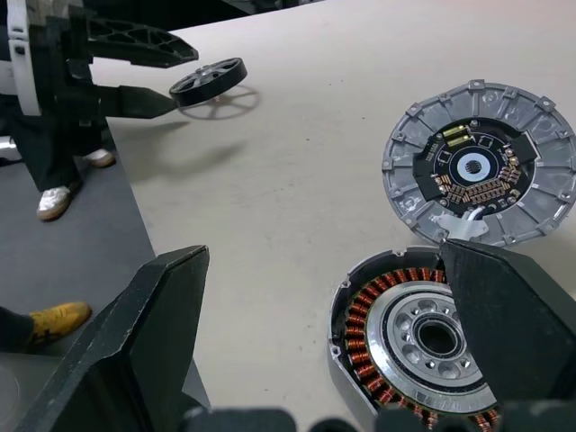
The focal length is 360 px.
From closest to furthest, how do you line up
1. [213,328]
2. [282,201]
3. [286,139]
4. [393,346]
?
[393,346], [213,328], [282,201], [286,139]

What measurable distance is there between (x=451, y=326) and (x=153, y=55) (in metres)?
0.276

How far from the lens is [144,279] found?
7.2cm

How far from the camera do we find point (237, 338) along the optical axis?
0.178 metres

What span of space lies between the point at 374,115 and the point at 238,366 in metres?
0.253

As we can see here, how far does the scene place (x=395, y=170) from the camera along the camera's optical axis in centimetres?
19.0

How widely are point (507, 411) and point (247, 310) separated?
0.151 metres

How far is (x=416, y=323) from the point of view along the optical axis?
0.154 metres

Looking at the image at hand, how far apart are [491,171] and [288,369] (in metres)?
0.140

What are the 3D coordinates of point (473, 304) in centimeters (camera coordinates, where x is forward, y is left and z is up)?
(8.6, -4.6, -2.2)

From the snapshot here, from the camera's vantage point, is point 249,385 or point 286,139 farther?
point 286,139

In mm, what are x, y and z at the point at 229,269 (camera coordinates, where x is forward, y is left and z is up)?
(211, 33, -32)

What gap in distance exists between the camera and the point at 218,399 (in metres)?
0.157

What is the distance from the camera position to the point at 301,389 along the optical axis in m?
0.158

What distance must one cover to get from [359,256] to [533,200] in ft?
0.300

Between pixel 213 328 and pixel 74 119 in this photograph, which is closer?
pixel 213 328

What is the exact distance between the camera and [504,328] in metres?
0.075

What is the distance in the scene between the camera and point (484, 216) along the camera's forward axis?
0.172 m

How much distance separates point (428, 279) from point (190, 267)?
0.126m

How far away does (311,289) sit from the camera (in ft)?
0.646

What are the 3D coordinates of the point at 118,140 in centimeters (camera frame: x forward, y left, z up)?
(32.9, 15.5, 7.0)

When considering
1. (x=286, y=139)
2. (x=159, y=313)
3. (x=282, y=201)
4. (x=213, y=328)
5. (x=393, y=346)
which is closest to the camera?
(x=159, y=313)

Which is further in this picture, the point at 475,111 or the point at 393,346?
the point at 475,111
